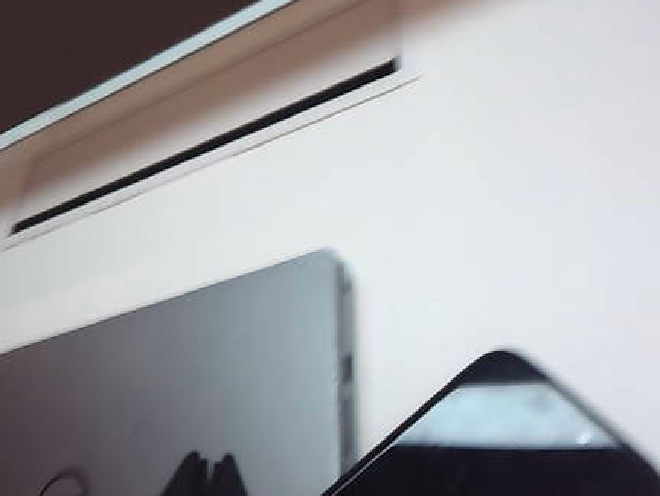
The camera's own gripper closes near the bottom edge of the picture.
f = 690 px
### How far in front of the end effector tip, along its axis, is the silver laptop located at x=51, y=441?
20.0 centimetres

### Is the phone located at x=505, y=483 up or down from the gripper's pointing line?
down

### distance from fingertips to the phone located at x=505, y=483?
18.1 centimetres

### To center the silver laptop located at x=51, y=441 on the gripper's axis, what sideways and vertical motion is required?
left: 12.2 centimetres; down: 22.9 centimetres

